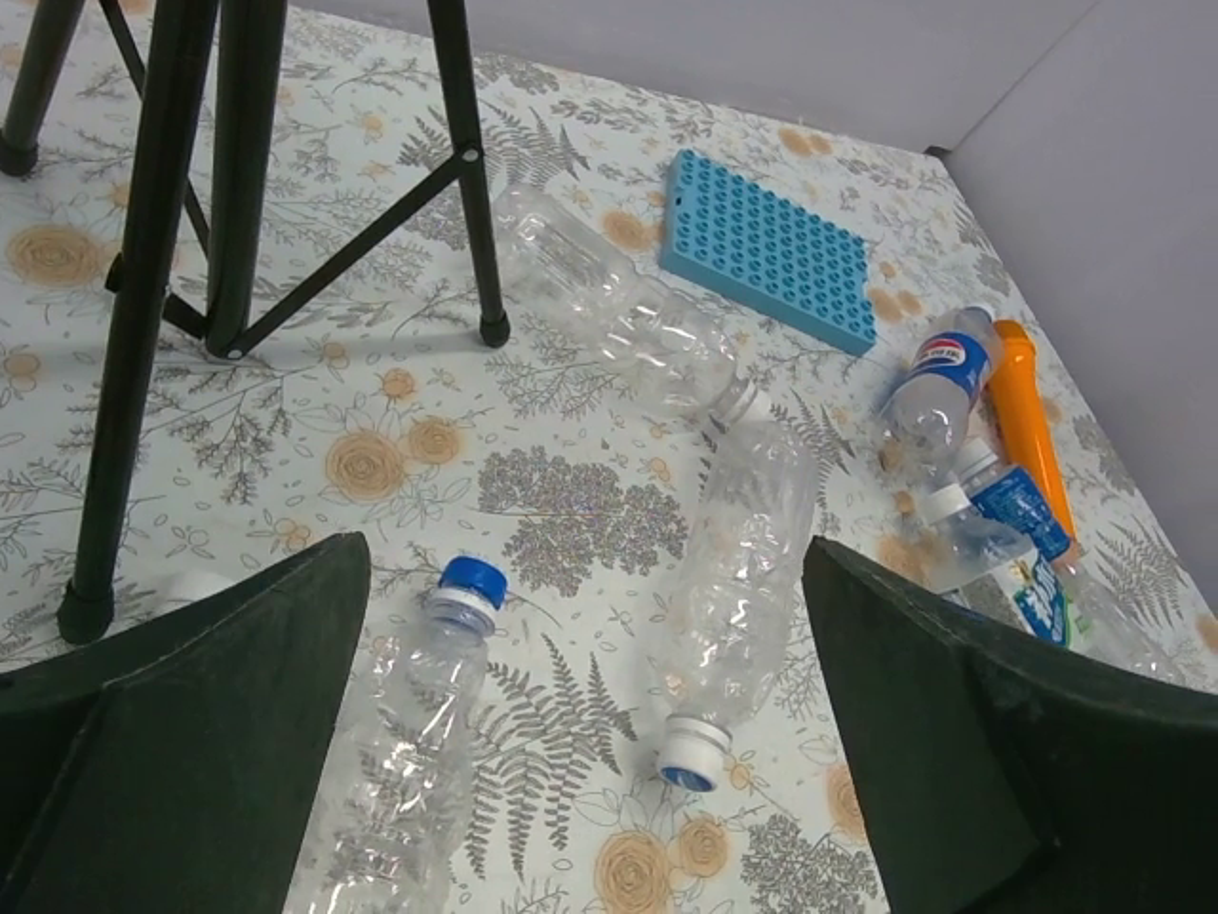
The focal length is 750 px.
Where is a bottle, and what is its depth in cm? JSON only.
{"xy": [729, 610], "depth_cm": 39.6}
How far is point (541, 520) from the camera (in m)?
0.414
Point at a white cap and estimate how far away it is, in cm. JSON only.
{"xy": [944, 503], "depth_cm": 50.6}
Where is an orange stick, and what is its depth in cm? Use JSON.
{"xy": [1013, 385], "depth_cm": 64.2}
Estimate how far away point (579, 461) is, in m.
0.444
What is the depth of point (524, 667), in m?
0.371
